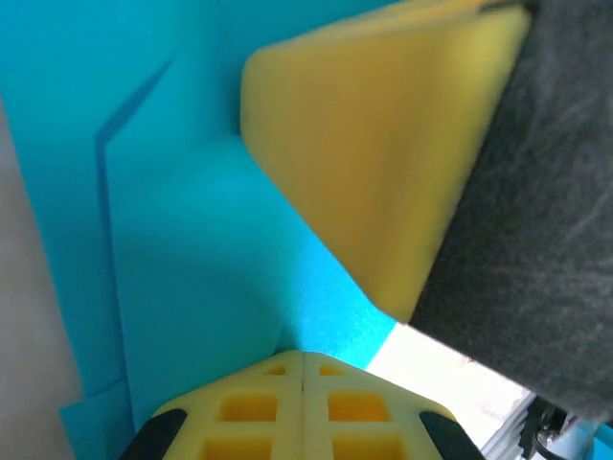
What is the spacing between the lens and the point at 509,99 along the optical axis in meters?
0.03

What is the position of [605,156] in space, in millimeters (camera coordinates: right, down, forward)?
(26, -6, 31)

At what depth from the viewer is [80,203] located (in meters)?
0.05

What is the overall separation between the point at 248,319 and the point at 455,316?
0.146ft

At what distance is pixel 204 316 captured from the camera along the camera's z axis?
7.0 centimetres

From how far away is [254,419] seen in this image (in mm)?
72

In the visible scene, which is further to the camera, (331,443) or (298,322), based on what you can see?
(298,322)

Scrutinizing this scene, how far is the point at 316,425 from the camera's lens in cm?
5.9

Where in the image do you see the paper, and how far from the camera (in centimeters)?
(183, 240), 6.3 centimeters

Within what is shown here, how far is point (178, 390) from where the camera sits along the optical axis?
72 millimetres

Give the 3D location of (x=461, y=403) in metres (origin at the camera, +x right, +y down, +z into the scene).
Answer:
(0.081, 0.086, 0.188)

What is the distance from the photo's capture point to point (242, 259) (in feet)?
0.23

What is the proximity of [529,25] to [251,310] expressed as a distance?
6.4 centimetres

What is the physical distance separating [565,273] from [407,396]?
4.1 centimetres

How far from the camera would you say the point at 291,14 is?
61 mm

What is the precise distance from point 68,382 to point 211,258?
0.03 metres

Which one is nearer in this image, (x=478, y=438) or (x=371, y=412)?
(x=371, y=412)

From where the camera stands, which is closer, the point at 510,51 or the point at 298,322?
the point at 510,51
